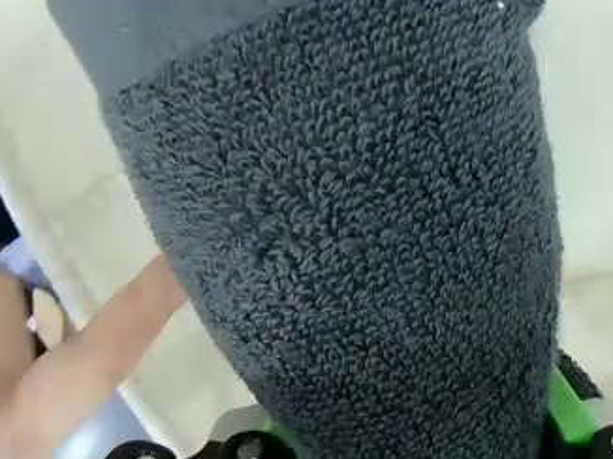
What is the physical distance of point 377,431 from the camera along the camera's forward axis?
0.103m

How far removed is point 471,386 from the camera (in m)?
0.100

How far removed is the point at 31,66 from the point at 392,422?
0.190 m

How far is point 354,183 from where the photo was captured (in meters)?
0.085

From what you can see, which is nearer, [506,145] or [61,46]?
[506,145]

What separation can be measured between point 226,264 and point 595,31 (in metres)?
0.226

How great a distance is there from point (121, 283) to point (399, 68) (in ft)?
0.669

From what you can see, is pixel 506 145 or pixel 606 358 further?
pixel 606 358

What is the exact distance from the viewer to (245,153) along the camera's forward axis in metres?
0.085

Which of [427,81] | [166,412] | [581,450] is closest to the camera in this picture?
[427,81]

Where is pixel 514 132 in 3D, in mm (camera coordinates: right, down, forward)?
(28, -13, 88)

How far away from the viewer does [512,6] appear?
0.266ft

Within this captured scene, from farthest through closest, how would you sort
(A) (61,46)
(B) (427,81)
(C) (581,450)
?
1. (A) (61,46)
2. (C) (581,450)
3. (B) (427,81)

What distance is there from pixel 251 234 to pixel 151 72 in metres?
0.025

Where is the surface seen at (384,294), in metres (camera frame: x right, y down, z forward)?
(0.010, 0.009, 0.092)

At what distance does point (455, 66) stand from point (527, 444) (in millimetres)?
66

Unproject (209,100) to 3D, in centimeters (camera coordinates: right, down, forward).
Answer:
(-1.2, -1.6, 8.3)

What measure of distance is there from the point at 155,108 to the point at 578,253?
0.274m

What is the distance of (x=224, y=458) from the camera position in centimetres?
10.6

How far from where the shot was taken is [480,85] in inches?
3.26

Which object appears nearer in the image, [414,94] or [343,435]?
[414,94]

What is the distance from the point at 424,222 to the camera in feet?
0.289

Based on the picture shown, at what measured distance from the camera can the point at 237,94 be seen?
3.24 inches
